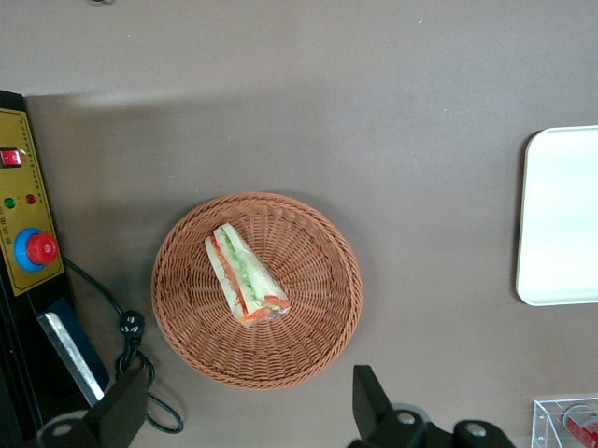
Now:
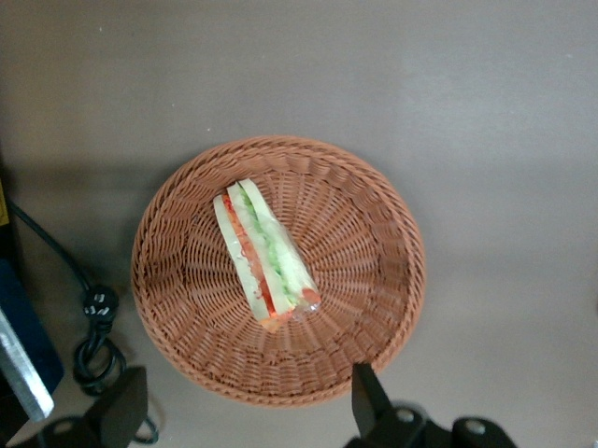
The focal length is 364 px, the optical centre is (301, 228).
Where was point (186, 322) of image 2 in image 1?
[194, 331]
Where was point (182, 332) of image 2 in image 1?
[192, 339]
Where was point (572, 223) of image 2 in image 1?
[474, 227]
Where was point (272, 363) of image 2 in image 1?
[262, 357]
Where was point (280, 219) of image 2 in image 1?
[254, 249]
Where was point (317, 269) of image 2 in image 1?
[284, 282]
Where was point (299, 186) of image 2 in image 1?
[264, 223]
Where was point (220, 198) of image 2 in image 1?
[209, 238]
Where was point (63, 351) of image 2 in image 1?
[107, 363]
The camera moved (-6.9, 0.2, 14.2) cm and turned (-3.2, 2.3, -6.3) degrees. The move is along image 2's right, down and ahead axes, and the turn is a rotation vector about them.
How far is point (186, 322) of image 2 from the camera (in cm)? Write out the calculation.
Match in image 1: (194, 331)
Lens distortion: small
Without the rotation = (194, 331) rotated by (3.2, -2.3, 6.3) degrees = (170, 298)
Parallax in y = 298 - 322 = -24 px
Pixels from centre = 298 - 228 = 70 px
Depth = (focal length · move down - pixels from centre · move ahead) / parallax = (364 · 0.2 - 70 · 14.2) / (-24) = (72.8 - 994) / (-24) = -921.2 / (-24) = 38.4 cm
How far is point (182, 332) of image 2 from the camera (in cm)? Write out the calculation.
Match in image 1: (192, 339)
Lens distortion: small
Without the rotation = (192, 339) rotated by (3.2, -2.3, 6.3) degrees = (167, 305)
Parallax in y = 305 - 332 = -27 px
Pixels from centre = 305 - 228 = 77 px
Depth = (focal length · move down - pixels from centre · move ahead) / parallax = (364 · 0.2 - 77 · 14.2) / (-27) = (72.8 - 1093.4) / (-27) = -1020.6 / (-27) = 37.8 cm
